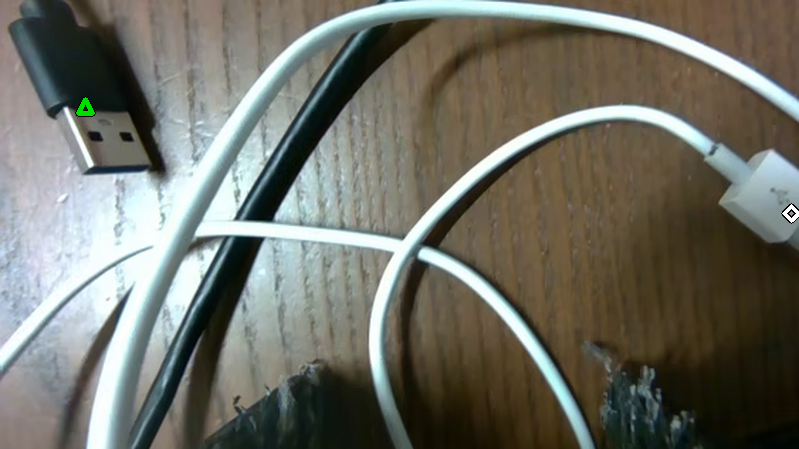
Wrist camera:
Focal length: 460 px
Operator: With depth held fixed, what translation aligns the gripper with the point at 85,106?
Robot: left: 7.1 cm / up: 6.0 cm
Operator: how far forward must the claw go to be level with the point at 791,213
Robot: 1.4 cm
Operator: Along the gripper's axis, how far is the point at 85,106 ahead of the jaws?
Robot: 2.0 cm
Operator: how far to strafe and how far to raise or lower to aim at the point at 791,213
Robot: right: 6.8 cm / up: 4.1 cm
